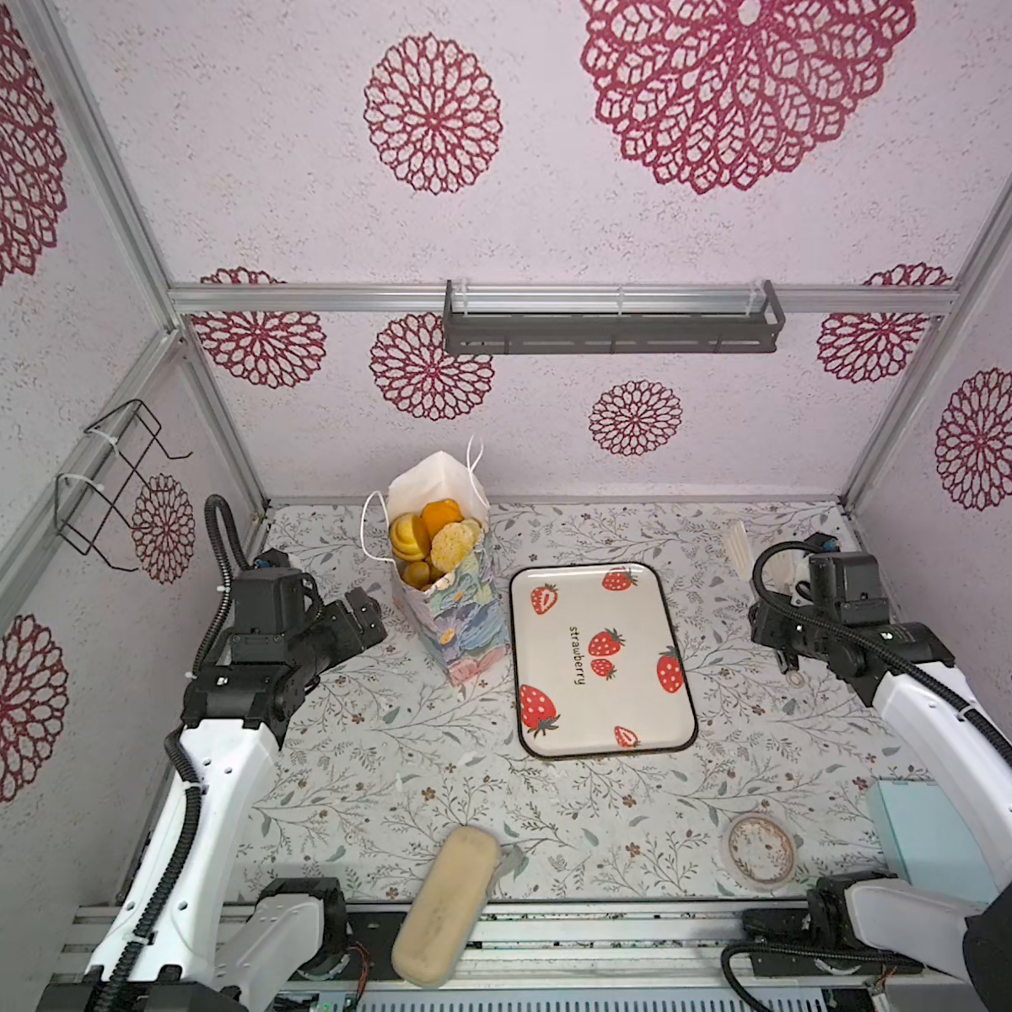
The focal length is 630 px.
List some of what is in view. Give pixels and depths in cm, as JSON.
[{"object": "round tape roll", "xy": [759, 852], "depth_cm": 83.2}, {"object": "beige long baguette loaf", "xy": [461, 867], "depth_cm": 79.2}]
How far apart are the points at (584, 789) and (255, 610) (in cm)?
53.3
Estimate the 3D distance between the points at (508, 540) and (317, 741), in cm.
48.4
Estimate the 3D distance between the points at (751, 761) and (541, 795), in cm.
30.9
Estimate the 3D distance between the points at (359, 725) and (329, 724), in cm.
4.7
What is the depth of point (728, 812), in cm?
86.3
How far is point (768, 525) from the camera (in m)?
1.211
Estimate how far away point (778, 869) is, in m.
0.819
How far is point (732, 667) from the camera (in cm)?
100.6
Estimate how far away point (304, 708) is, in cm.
96.3
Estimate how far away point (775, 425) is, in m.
1.166
